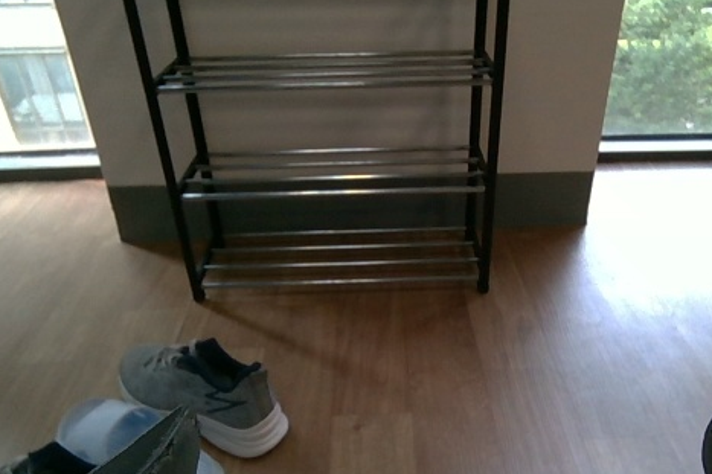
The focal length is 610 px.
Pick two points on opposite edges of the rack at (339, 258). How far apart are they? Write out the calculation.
Real span ≈ 53.7 cm
Edges: (148, 110), (500, 110)
Apparent span = 500 − 148 = 352 px
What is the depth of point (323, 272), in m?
1.125
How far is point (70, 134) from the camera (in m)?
1.547
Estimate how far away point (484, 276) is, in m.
1.064
